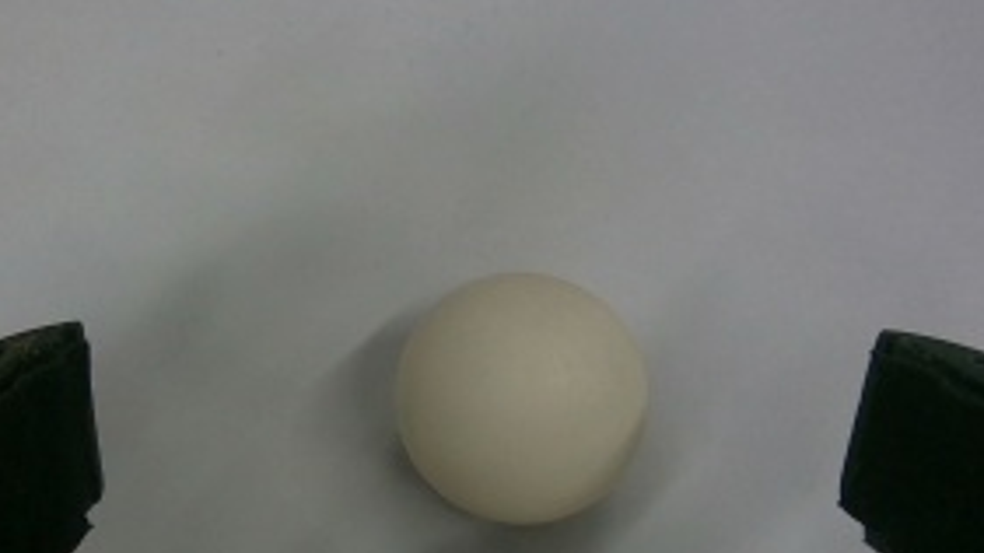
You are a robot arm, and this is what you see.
**Tell me the width of the cream ball in the real world.
A: 3.3 inches
B: 2.3 inches
C: 1.6 inches**
C

